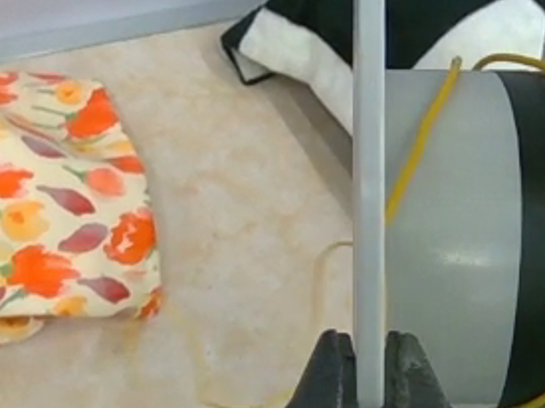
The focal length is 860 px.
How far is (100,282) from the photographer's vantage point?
598 millimetres

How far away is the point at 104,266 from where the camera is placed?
1.982ft

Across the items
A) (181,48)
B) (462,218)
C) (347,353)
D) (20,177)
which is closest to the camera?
(347,353)

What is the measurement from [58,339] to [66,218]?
3.49 inches

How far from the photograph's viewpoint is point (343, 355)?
12.4cm

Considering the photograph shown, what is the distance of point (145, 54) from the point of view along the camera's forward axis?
0.78 m

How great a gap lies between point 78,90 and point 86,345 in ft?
0.68

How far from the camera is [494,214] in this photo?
0.16 metres

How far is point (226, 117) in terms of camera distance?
0.77m

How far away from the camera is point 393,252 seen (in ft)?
0.54

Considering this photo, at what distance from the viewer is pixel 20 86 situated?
0.70m

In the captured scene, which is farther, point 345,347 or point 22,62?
point 22,62

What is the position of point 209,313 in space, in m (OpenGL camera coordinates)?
(-0.047, -0.084, -0.663)

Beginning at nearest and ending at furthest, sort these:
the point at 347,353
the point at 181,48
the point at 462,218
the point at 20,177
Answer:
1. the point at 347,353
2. the point at 462,218
3. the point at 20,177
4. the point at 181,48

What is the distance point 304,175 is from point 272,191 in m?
0.04

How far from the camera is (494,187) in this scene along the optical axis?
16.3 cm

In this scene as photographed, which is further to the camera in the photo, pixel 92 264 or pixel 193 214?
pixel 193 214

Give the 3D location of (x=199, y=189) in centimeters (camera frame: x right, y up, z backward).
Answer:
(-5.8, 1.2, -72.2)

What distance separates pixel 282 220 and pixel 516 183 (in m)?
0.57

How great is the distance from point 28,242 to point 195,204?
6.40 inches

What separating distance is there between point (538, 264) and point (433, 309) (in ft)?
0.07

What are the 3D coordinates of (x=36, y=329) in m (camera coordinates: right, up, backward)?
(-0.161, -0.088, -0.612)

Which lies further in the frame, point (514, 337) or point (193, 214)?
point (193, 214)
